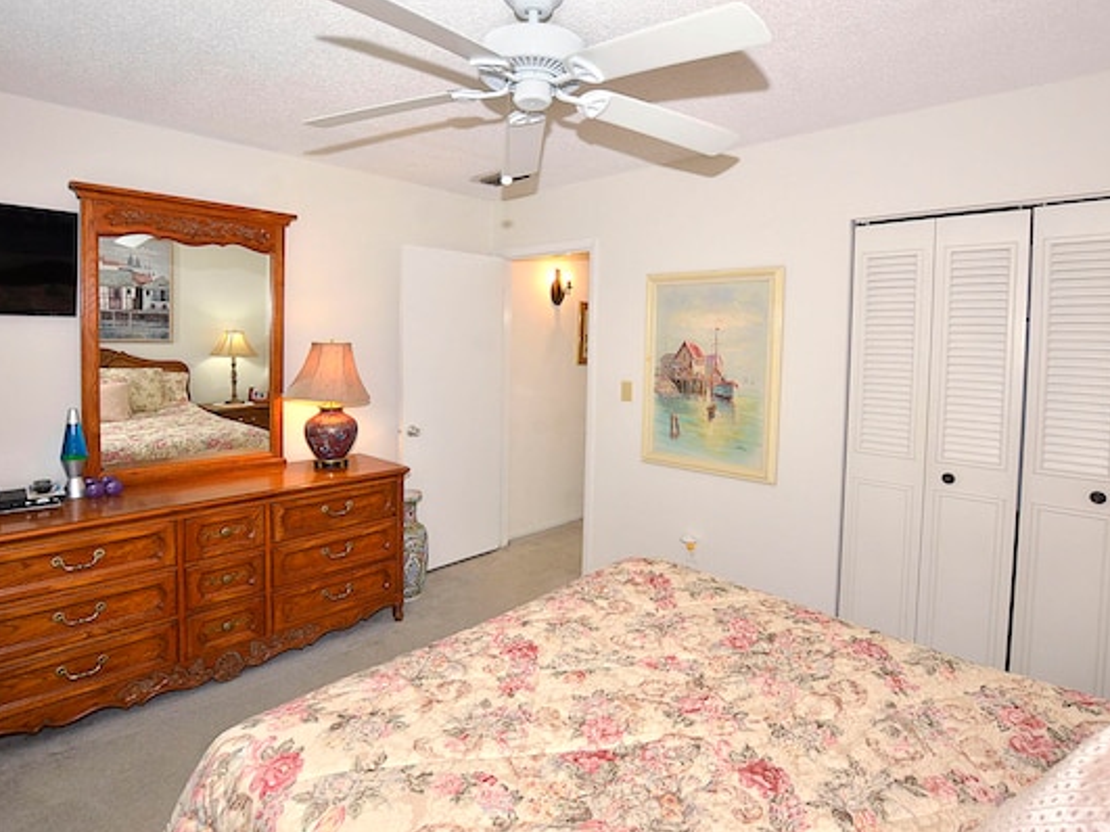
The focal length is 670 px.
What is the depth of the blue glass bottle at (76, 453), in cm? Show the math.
Endpoints: (73, 407), (73, 500)
Real size ≈ 37.8 cm
Size in pixels = 500 - 407 = 93 px
Depth = focal length * real size / size in pixels = 670 * 37.8 / 93 = 272.3 cm
